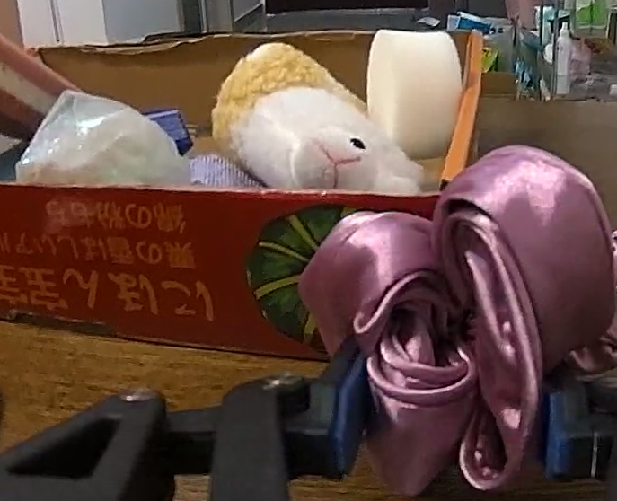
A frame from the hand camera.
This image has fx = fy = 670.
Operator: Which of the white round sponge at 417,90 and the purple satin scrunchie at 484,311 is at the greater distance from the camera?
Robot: white round sponge
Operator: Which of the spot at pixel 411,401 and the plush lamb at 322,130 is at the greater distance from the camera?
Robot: plush lamb at 322,130
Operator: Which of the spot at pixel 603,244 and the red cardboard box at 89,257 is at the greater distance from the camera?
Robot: red cardboard box at 89,257
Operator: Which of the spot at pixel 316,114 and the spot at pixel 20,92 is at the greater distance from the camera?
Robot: spot at pixel 20,92
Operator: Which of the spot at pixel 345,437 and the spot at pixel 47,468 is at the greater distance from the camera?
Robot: spot at pixel 345,437
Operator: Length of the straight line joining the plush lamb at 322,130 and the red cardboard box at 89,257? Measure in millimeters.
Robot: 100
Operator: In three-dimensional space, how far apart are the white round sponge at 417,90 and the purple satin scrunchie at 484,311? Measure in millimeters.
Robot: 182
